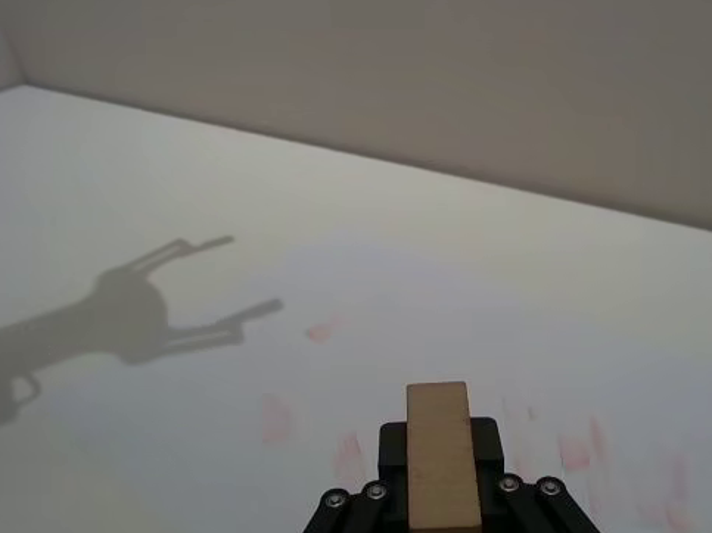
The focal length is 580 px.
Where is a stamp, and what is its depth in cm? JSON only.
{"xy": [440, 470], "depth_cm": 14.5}
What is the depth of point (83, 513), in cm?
23.6
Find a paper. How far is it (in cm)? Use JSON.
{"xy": [440, 305], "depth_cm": 32.2}
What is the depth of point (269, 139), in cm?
52.7
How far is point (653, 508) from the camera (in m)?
0.226
